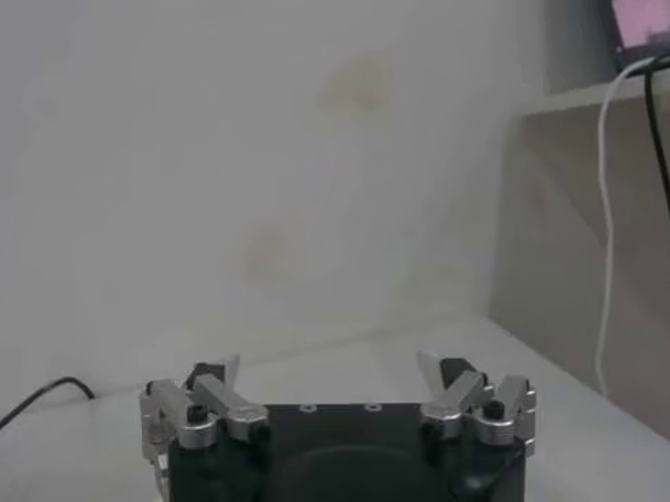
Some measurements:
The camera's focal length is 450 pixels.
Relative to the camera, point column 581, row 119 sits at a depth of 0.555 m.
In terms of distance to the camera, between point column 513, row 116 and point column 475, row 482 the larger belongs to point column 513, row 116.
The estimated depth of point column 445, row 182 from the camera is 0.563 m.
